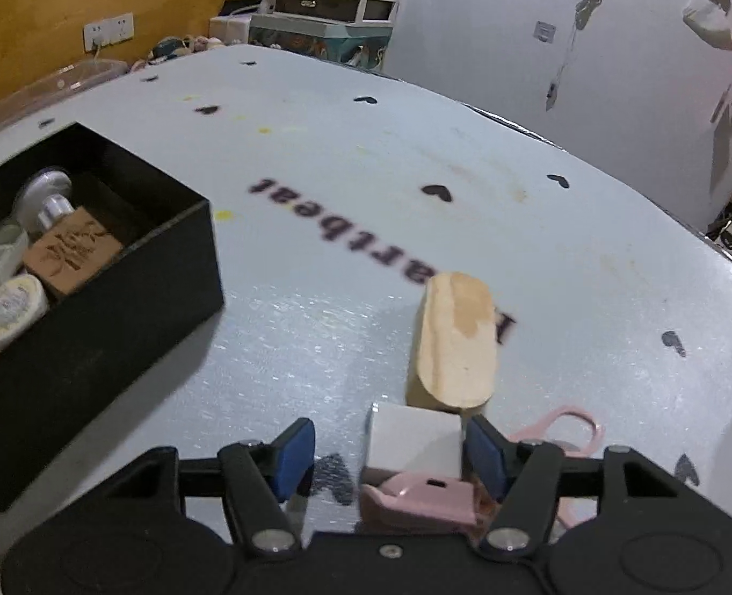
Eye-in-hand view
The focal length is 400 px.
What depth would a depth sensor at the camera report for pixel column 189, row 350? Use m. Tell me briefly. It's about 0.191 metres away.
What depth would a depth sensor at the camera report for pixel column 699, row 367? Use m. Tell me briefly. It's about 0.228 metres away.
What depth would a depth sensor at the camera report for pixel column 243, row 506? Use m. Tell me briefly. It's about 0.064 metres away.
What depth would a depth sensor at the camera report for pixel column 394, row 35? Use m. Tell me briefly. It's about 1.087 metres away.
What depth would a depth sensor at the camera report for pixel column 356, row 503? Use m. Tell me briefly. It's about 0.150 metres away.
